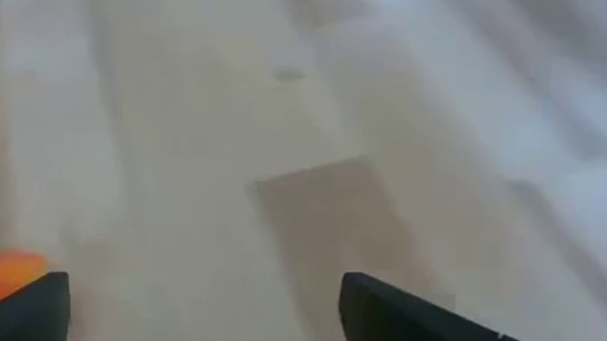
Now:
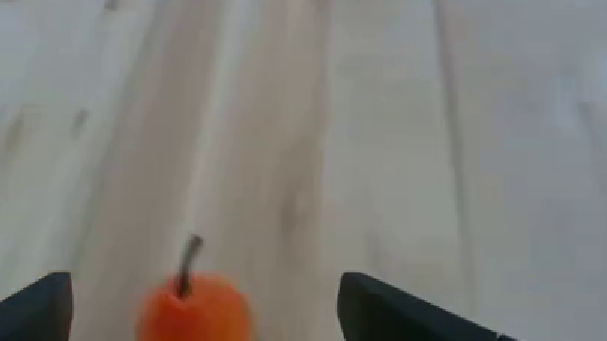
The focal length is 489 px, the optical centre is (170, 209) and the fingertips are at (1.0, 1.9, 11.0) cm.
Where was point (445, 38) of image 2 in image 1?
[96, 31]
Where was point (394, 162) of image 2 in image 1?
[71, 147]
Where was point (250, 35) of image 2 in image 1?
out of view
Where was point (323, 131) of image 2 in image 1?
[9, 134]
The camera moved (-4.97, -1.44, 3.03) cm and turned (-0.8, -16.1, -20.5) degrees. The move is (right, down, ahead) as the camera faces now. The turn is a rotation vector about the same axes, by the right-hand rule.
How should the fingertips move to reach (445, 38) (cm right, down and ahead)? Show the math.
In image 1: (96, 31)
Lens distortion: small
Without the rotation = (96, 31) rotated by (0.8, 16.1, 20.5) degrees = (301, 30)
Shift in x = 301 - 445 = -144 px
Pixels from centre = 301 - 170 = 131 px
Depth = (focal length * move right - pixels from centre * move ahead) / shift = (489 * (-4.97) - 131 * 3.03) / (-144) = (-2430.33 - 396.93) / (-144) = -2827.26 / (-144) = 19.6 cm
Right of the camera ≈ 11.1 cm
Down from the camera ≈ -7.0 cm
From the fingertips = (right, down, depth) - fingertips = (11.1, -7.0, 19.6) - (1.0, 1.9, 11.0) = (10.1, -8.9, 8.6) cm
Between the fingers? no
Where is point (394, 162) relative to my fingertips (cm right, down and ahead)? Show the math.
In image 1: (71, 147)
Lens distortion: small
Without the rotation = (71, 147) rotated by (0.8, 16.1, 20.5) degrees = (236, 135)
Shift in x = 236 - 394 = -158 px
Pixels from centre = 236 - 170 = 66 px
Depth = (focal length * move right - pixels from centre * move ahead) / shift = (489 * (-4.97) - 66 * 3.03) / (-158) = (-2430.33 - 199.98) / (-158) = -2630.31 / (-158) = 16.6 cm
Right of the camera = (x - centre x) * depth / focal length = (394 - 170) * 16.6 / 489 = 7.6 cm
Down from the camera = (y - centre y) * depth / focal length = (162 - 209) * 16.6 / 489 = -1.6 cm
From the fingertips = (right, down, depth) - fingertips = (7.6, -1.6, 16.6) - (1.0, 1.9, 11.0) = (6.6, -3.5, 5.6) cm
Between the fingers? no
